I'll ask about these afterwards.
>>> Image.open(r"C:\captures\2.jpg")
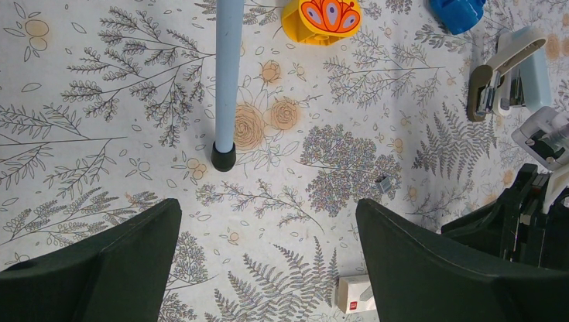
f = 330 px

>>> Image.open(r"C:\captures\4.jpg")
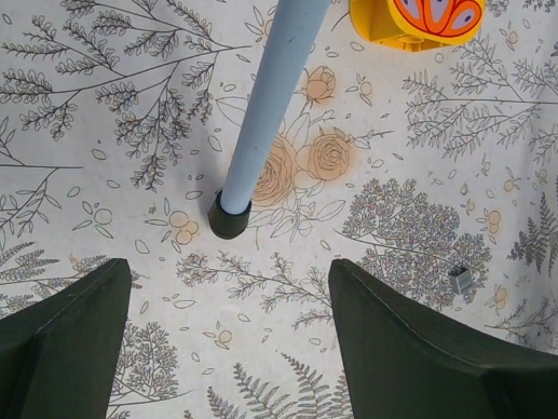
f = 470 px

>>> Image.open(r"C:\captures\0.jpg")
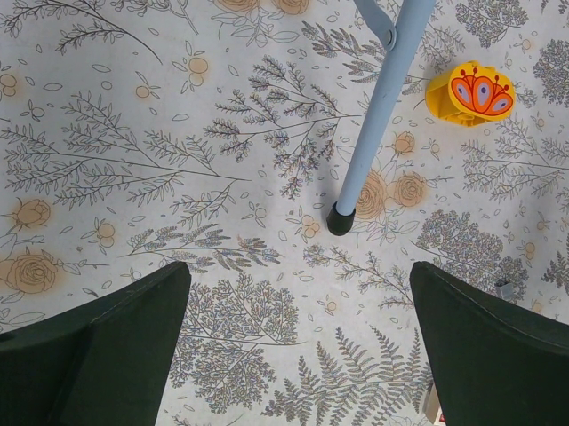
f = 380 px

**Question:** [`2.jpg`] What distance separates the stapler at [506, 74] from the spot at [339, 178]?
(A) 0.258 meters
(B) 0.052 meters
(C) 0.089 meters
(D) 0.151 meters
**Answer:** A

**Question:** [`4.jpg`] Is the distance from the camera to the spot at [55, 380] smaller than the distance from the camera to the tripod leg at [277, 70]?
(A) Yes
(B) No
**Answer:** A

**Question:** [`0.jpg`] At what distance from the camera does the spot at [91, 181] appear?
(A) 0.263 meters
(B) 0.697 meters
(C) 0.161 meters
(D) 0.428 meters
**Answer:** A

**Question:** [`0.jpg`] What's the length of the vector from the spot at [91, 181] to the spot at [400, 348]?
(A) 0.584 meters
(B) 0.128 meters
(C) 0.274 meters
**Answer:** C

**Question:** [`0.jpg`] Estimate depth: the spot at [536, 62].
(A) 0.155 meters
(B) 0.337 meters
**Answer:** B

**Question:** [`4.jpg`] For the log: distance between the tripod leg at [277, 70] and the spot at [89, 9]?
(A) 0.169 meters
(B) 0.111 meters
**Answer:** B

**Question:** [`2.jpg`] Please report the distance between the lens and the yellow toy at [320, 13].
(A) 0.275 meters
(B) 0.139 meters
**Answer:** A

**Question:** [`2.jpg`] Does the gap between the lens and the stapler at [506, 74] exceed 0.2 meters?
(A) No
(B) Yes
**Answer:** B

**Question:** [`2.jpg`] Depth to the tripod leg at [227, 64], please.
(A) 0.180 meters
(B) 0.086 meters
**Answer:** A

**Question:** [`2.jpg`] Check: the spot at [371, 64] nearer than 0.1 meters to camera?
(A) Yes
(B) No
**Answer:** B

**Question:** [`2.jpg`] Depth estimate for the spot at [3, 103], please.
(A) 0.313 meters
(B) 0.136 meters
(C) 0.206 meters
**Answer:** C

